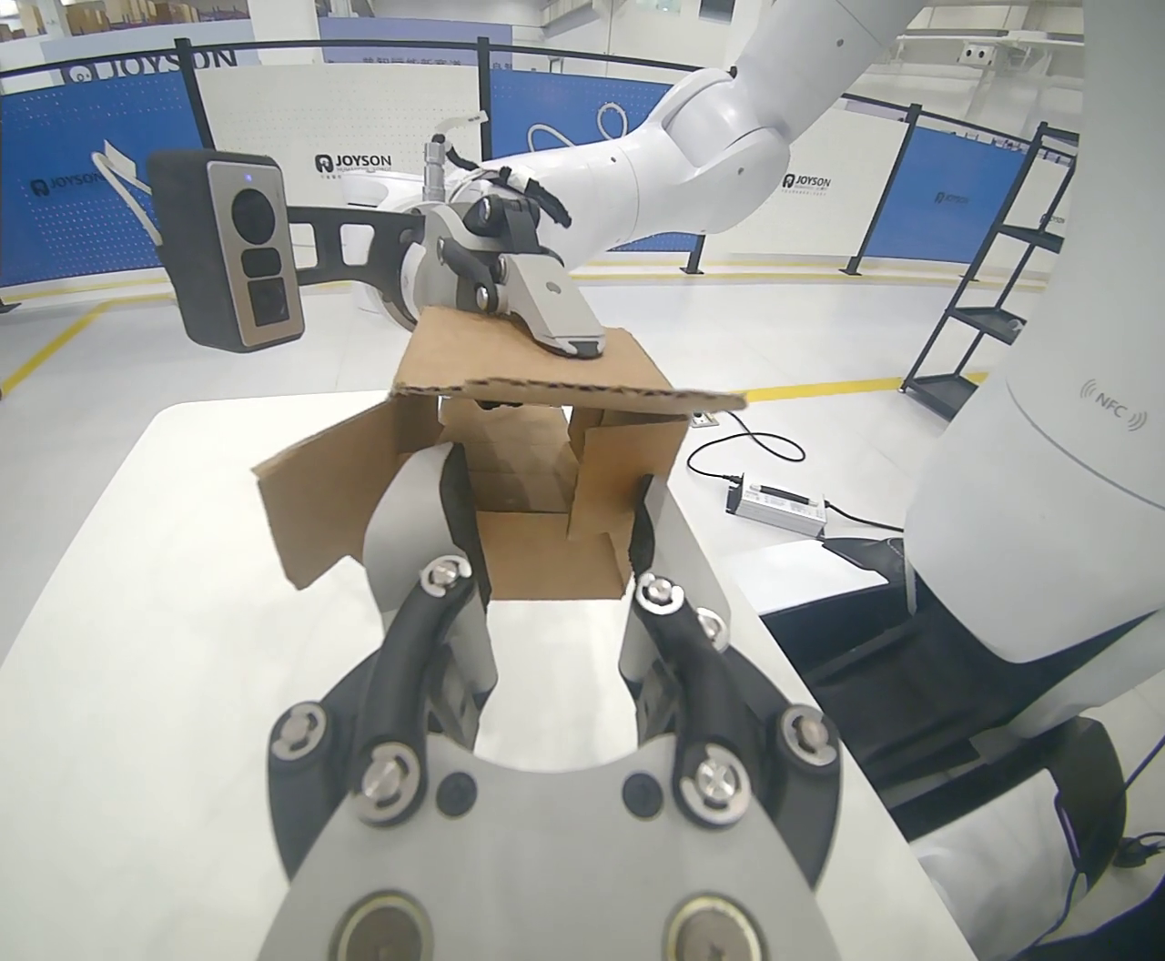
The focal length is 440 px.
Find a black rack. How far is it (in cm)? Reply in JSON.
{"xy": [944, 391], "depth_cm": 198.7}
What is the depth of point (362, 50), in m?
2.061
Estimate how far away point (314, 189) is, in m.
2.371
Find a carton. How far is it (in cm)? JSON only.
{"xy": [580, 475], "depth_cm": 12.5}
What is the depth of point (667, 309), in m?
2.645
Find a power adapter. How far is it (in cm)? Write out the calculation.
Location: (758, 501)
Edge pixels: (727, 492), (825, 520)
Size in the image = √((825 - 727)² + (520 - 492)²) = 102 px
Actual size ≈ 28.6 cm
Distance = focal length · actual size / size in the image = 440 · 28.6 / 102 = 123.4 cm
